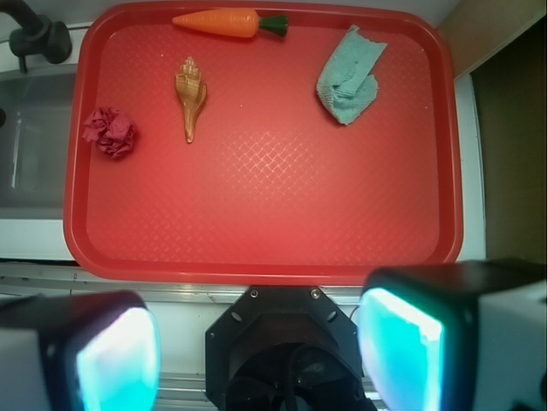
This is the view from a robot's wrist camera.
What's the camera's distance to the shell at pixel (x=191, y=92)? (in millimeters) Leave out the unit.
274
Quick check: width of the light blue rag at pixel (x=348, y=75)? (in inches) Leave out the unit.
2.4
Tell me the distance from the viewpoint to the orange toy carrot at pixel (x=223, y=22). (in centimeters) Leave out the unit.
28.8
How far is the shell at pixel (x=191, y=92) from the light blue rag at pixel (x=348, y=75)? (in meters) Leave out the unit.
0.159
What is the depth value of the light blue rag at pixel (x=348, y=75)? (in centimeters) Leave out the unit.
28.3
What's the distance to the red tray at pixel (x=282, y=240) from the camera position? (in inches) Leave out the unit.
11.4
